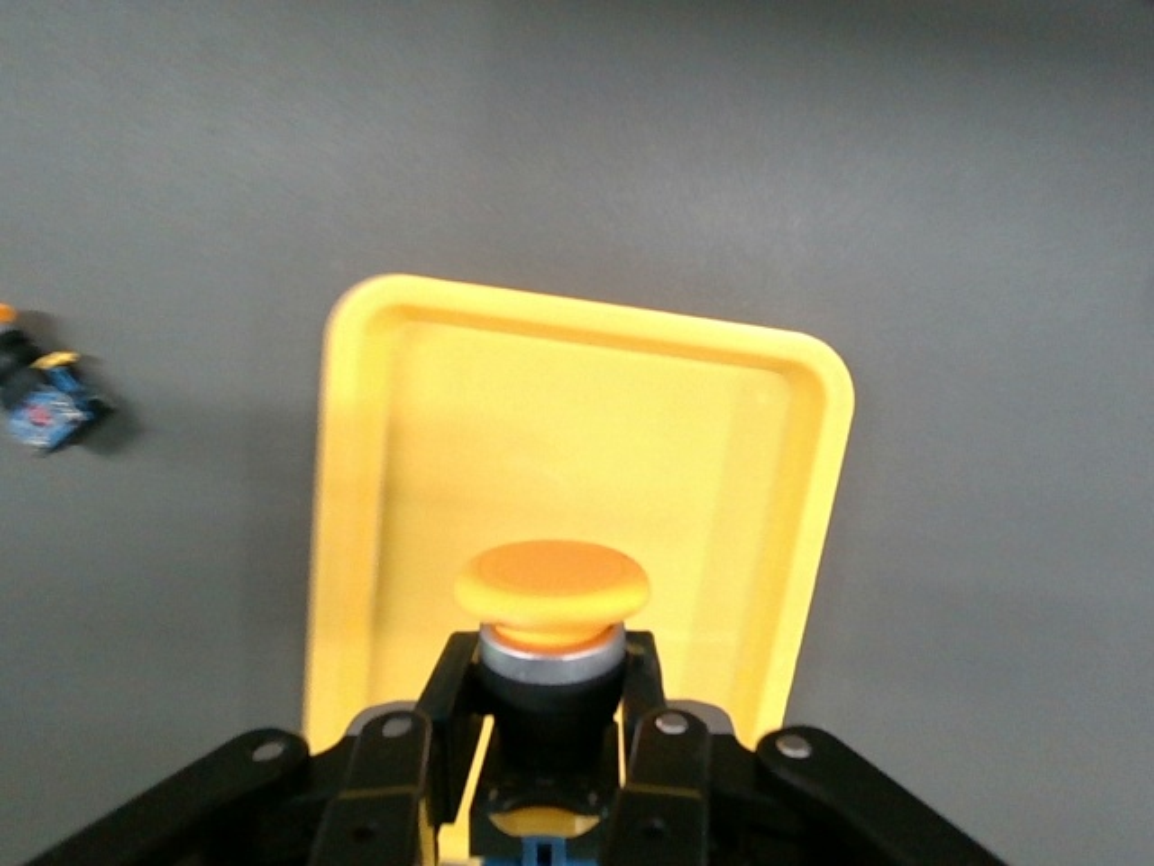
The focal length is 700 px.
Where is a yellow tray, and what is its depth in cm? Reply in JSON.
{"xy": [494, 415], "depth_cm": 38.1}
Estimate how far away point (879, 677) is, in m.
0.418
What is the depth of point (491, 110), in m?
0.350
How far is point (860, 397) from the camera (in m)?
0.381
